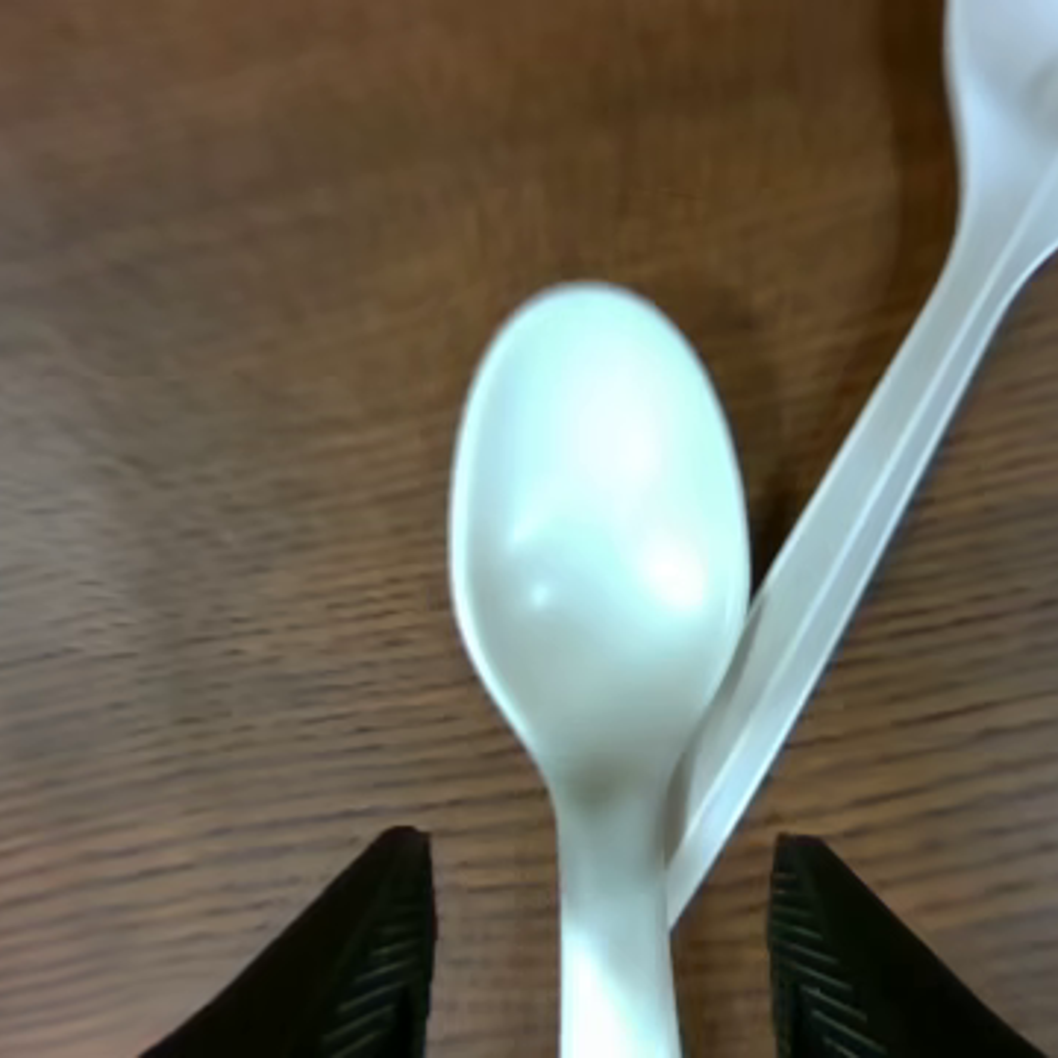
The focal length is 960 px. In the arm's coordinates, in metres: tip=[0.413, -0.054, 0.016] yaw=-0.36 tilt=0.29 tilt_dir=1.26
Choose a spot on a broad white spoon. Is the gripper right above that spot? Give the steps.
Broad white spoon: at (598, 498)
Spot straight below the gripper: (600, 811)
Offset right in the image ≈ -0.001 m
Offset up in the image ≈ 0.036 m
Image right, in the arm's axes = (cos(yaw), sin(yaw)) = (cos(-0.36), sin(-0.36)) = (0.936, -0.352)
Image up, in the arm's axes = (-sin(yaw), cos(yaw)) = (0.352, 0.936)
Move = offset right × image right + offset up × image up = -0.001 × (0.936, -0.352) + 0.036 × (0.352, 0.936) = (0.012, 0.034) m
Goal = tip + move = (0.413, -0.054) + (0.012, 0.034) = (0.425, -0.020) m
Distance to move = √(0.012² + 0.034²) = 0.036 m
Lined up (within 0.02 m)? 0.036 ≥ 0.02, so no
